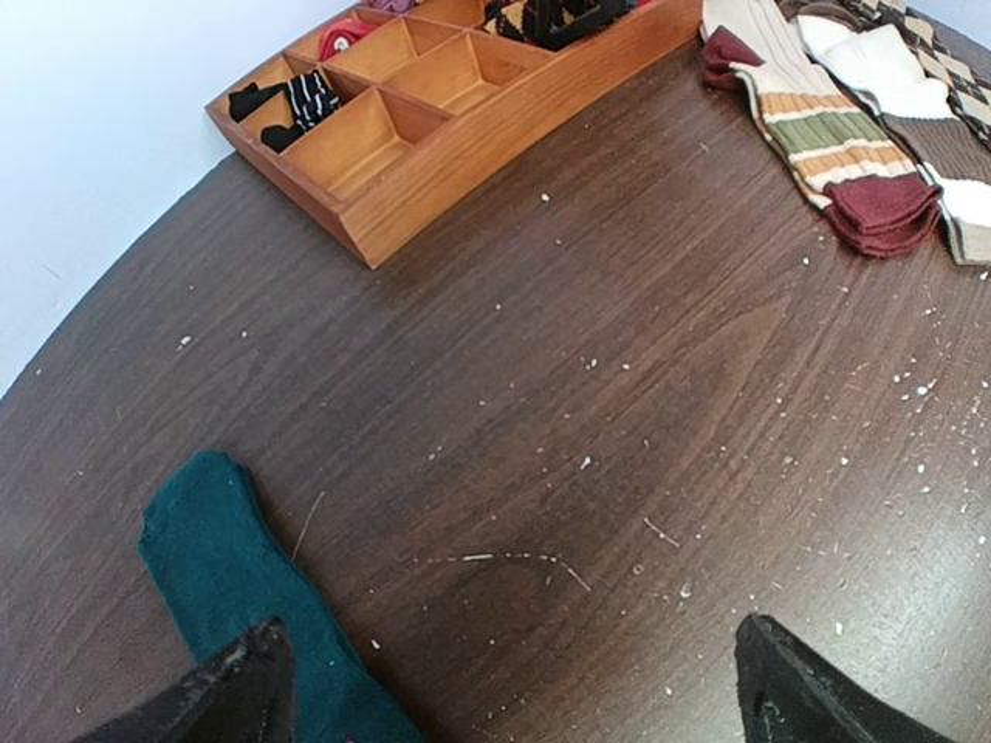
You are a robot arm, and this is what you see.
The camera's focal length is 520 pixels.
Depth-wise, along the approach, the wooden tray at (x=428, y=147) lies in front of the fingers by 0.228 metres.
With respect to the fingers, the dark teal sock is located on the left.
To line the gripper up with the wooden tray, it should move 0.049 metres left and 0.094 metres up.
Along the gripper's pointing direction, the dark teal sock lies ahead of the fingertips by 0.093 metres.
